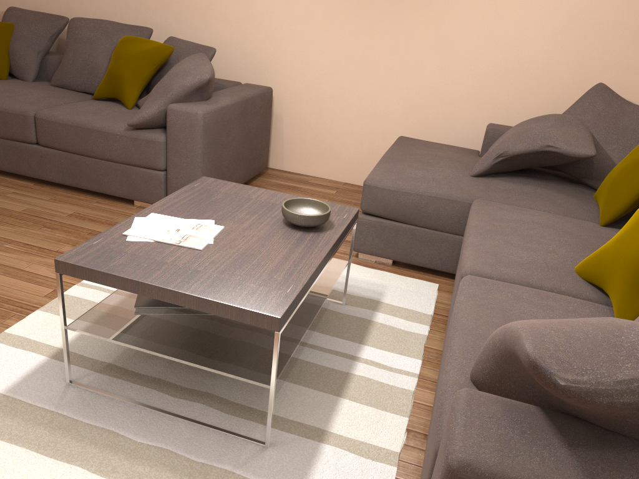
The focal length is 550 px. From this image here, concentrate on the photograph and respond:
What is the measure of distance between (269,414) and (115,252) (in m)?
0.82

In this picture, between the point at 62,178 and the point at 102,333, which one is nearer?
the point at 102,333

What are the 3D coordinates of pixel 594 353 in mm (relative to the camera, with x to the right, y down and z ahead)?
(522, 217, 1051)

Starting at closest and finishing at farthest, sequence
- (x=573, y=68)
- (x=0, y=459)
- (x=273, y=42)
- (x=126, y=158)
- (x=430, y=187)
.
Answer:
(x=0, y=459) < (x=430, y=187) < (x=126, y=158) < (x=573, y=68) < (x=273, y=42)

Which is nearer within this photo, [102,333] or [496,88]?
[102,333]

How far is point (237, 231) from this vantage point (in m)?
2.34

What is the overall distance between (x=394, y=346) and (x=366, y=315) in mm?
271

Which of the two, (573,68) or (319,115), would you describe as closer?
(573,68)

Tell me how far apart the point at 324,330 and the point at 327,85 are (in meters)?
2.58

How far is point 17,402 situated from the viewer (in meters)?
2.06

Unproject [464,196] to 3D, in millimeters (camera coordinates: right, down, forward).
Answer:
(827, -244, 3155)

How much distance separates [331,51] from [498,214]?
2.31m

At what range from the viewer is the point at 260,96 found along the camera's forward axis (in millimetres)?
4319

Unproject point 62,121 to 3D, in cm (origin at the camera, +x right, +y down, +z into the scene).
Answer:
(-175, -80, 377)

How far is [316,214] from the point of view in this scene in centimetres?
254

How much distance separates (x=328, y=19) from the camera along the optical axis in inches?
174

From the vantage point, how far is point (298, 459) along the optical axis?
196 centimetres

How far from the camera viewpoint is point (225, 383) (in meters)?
2.28

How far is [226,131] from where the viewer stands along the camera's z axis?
3861mm

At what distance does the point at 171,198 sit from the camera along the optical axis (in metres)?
2.59

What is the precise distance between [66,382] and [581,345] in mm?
1897

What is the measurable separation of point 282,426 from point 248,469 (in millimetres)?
243

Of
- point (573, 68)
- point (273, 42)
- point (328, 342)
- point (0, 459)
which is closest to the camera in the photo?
point (0, 459)
